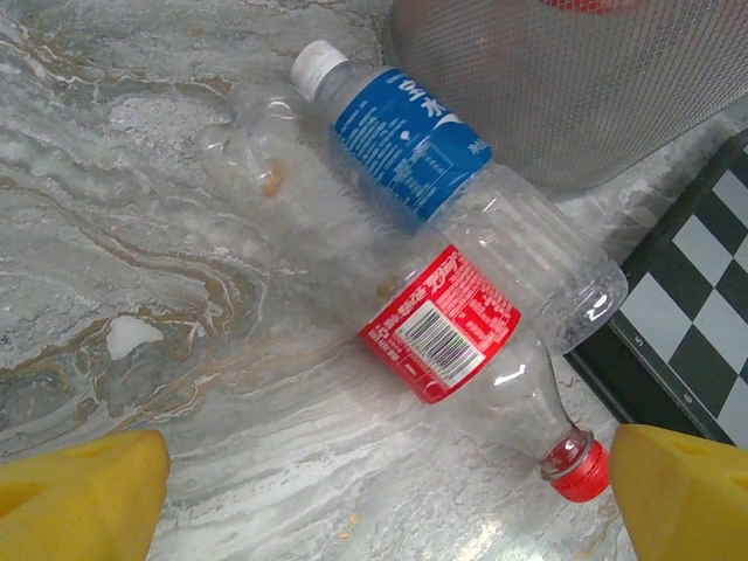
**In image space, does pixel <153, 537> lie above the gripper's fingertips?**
No.

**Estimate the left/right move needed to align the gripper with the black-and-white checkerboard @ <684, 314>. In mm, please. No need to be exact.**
Right: 178 mm.

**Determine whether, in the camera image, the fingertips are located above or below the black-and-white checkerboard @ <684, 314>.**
Below.

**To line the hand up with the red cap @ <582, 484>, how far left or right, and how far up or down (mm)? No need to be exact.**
Right: 90 mm / down: 100 mm.

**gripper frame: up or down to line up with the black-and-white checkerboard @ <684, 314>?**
Down.

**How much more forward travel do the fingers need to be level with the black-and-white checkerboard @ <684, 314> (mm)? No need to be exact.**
Approx. 168 mm.

